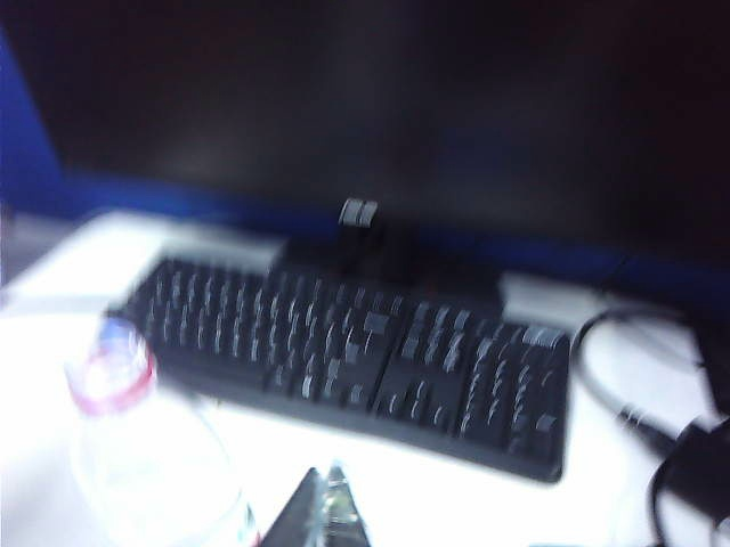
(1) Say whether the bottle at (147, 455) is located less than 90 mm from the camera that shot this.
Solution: no
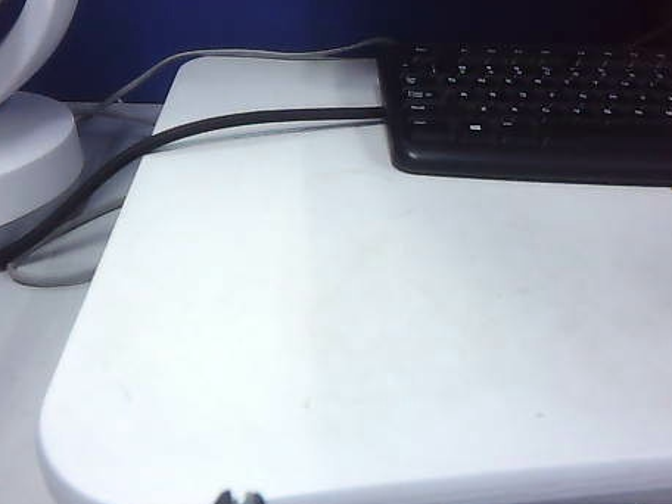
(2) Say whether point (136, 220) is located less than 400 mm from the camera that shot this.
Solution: yes
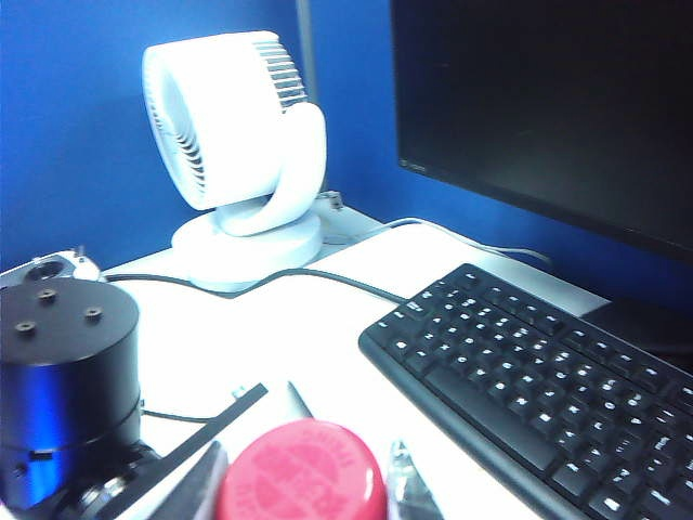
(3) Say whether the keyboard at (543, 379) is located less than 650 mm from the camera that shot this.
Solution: yes
